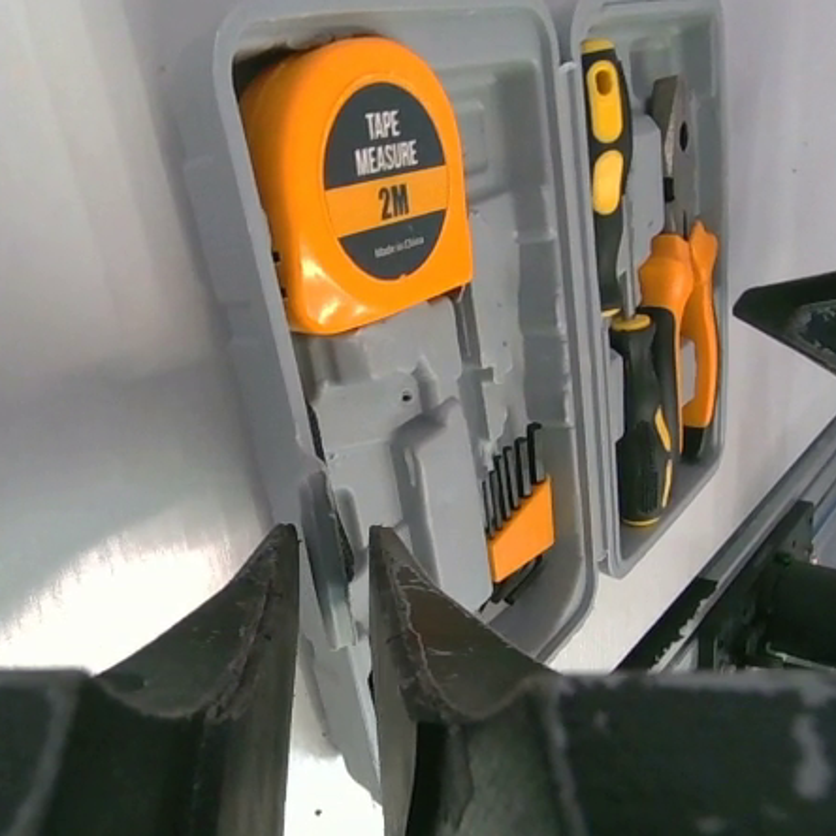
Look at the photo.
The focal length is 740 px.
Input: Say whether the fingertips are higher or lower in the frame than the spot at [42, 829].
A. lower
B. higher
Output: B
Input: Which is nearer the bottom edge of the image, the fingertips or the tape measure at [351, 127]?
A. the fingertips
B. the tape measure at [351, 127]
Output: A
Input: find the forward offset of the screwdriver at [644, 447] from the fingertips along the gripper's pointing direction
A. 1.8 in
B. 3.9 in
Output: B
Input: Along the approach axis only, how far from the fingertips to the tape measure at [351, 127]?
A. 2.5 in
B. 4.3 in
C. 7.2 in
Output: A
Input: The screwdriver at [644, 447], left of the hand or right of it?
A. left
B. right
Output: B
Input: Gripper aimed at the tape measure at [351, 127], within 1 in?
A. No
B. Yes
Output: A
